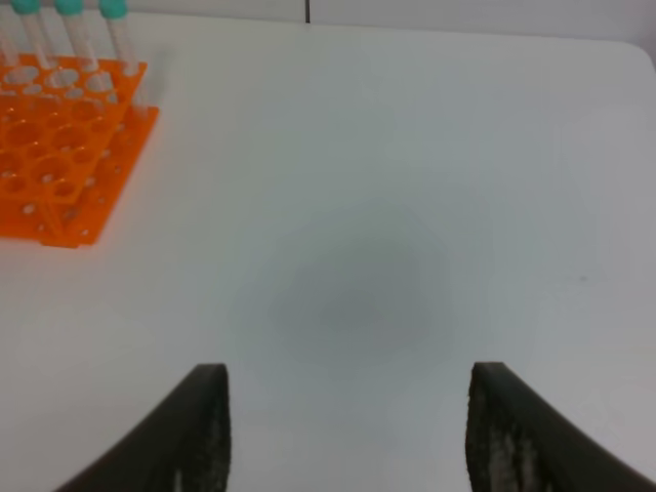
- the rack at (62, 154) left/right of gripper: Left
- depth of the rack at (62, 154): 44.3cm
